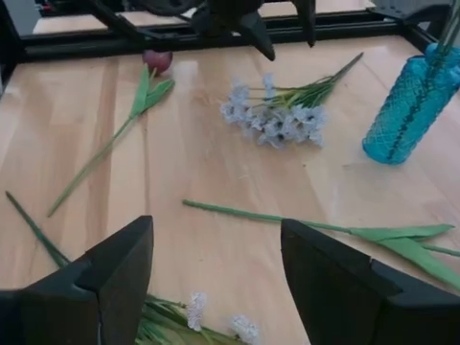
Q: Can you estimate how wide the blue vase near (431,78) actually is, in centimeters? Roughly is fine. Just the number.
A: 5
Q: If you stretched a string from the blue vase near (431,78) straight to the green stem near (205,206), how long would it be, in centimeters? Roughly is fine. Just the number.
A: 26
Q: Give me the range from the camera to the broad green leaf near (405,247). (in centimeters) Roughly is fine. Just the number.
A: 29
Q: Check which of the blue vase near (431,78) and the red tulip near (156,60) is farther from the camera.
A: red tulip
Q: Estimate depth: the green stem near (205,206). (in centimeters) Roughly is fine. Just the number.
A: 34
